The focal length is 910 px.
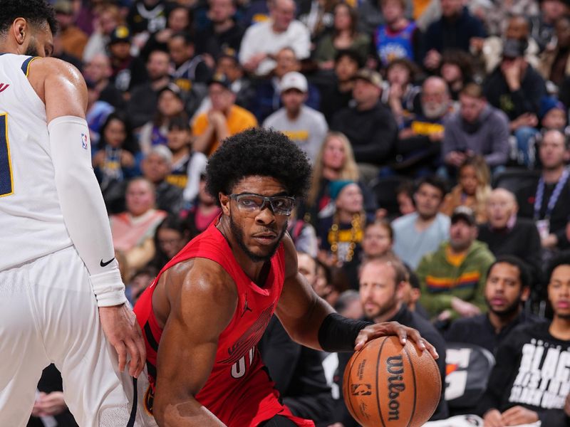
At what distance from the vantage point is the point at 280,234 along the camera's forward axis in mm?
3371

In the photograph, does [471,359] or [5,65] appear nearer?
[5,65]

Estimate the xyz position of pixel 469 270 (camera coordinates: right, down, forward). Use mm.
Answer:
(1485, 457, 7355)

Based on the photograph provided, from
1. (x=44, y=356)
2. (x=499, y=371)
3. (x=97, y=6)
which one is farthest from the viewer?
(x=97, y=6)

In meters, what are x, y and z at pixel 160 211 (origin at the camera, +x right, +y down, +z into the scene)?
(-1.22, -0.02, 8.98)

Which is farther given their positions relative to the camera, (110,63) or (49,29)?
(110,63)

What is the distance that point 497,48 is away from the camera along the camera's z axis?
442 inches

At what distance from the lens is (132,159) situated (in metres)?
10.3

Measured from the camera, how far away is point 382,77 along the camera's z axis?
37.1 ft

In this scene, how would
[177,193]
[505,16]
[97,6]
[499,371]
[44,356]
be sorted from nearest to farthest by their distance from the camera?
[44,356]
[499,371]
[177,193]
[505,16]
[97,6]

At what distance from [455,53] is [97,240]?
815cm

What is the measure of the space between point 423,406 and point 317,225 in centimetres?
521

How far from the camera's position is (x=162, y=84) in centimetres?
1166

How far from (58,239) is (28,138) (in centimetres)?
37

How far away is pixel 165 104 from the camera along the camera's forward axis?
10500 mm

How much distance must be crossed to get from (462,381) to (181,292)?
10.2 ft

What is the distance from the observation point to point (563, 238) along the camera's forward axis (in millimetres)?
7969

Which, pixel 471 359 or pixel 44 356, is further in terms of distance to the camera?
pixel 471 359

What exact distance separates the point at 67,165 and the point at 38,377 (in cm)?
76

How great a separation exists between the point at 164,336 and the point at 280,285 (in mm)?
613

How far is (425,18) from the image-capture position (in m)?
12.2

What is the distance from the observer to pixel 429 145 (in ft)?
31.9

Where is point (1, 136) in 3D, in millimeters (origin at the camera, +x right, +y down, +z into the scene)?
(-980, -264, 3148)
